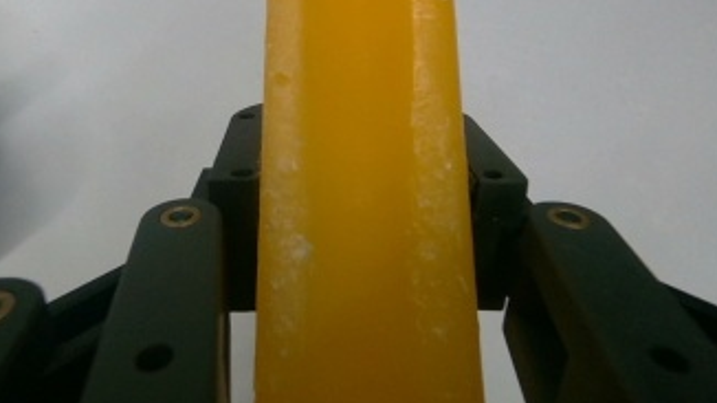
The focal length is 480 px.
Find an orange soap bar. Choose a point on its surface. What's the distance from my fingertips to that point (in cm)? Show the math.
Where the fingertips would meet: at (338, 133), depth ≈ 10.8 cm
Orange soap bar: at (366, 344), depth ≈ 6.7 cm
Forward = object depth - fingertip depth = 6.7 - 10.8 = -4.1 cm
Right of the fingertips ≈ 0.2 cm
Down from the fingertips ≈ 3.1 cm
Total distance = sqrt(forward^2 + right^2 + down^2) = sqrt((-4.1)^2 + 0.2^2 + 3.1^2) = 5.1 cm
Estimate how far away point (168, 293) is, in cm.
6.1
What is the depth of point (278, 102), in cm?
7.7
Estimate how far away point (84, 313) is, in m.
0.07
